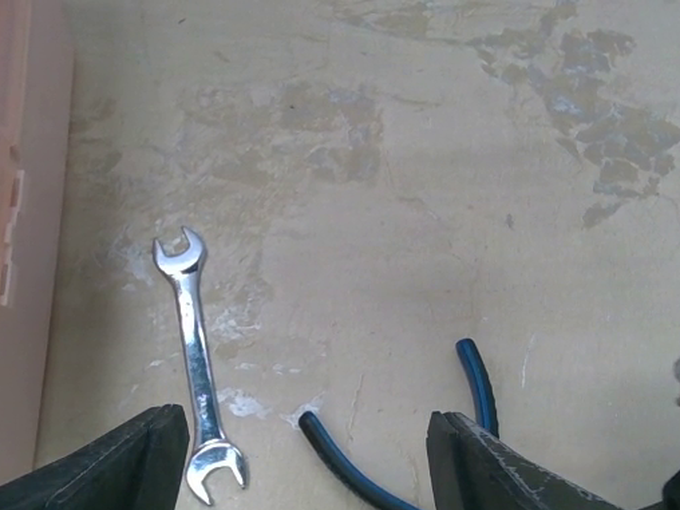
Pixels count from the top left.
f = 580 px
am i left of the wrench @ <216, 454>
No.

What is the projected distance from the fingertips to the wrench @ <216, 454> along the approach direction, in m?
0.089 meters.

